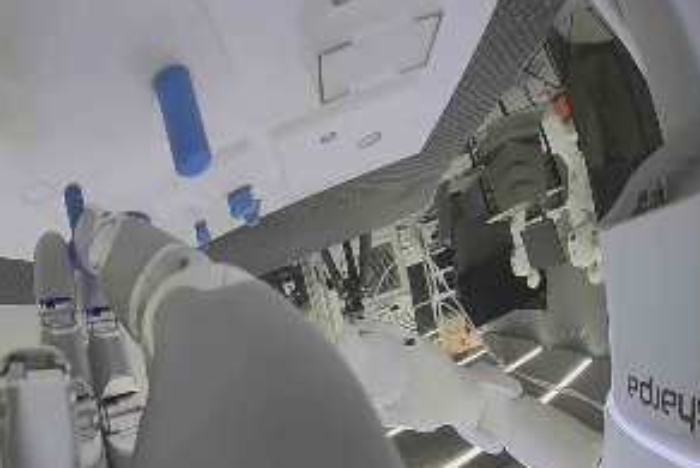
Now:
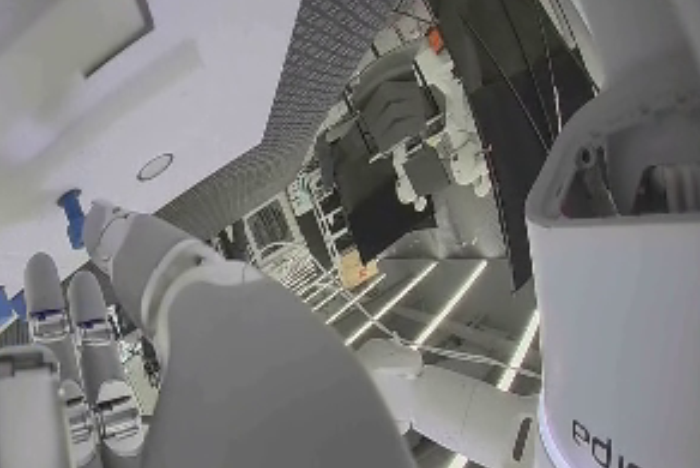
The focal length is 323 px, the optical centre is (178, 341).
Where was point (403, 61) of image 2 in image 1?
[530, 123]
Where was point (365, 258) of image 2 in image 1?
[469, 326]
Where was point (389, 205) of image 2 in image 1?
[501, 274]
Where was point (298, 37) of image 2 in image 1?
[469, 64]
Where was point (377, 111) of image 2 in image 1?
[501, 169]
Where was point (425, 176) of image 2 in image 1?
[541, 250]
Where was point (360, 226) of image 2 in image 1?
[469, 291]
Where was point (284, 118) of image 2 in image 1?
[443, 129]
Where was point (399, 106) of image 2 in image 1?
[522, 169]
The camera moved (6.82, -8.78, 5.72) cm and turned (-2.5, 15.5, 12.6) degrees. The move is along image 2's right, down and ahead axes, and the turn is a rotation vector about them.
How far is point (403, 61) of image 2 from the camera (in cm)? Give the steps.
Match in image 1: (530, 123)
Lens distortion: too large to triangulate
Depth by eye ≈ 101.4 cm
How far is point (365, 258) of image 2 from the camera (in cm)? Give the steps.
Match in image 1: (469, 326)
Lens distortion: too large to triangulate
Depth by eye ≈ 231.0 cm
